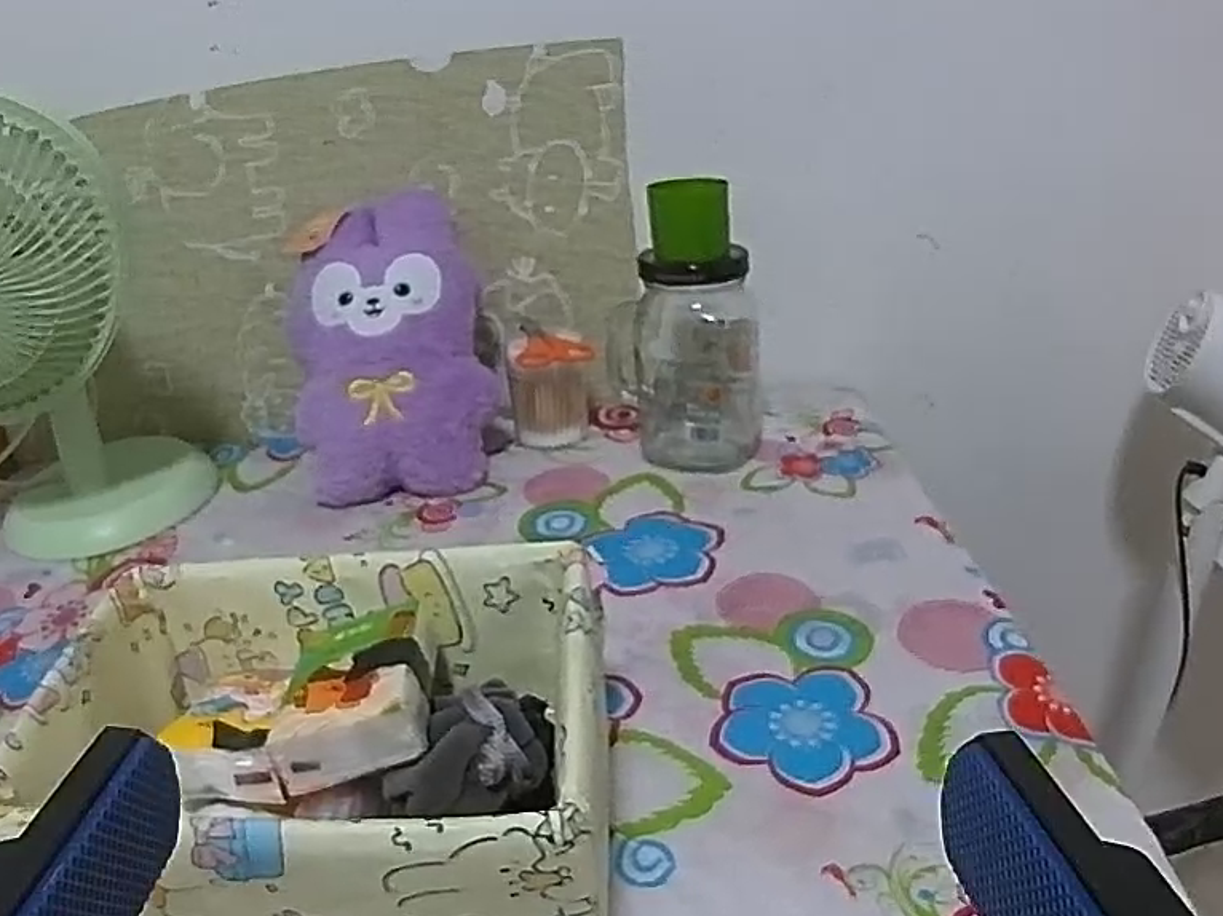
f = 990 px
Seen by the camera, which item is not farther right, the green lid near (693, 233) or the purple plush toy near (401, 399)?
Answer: the purple plush toy
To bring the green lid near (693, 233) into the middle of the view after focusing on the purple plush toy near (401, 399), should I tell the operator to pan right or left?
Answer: right
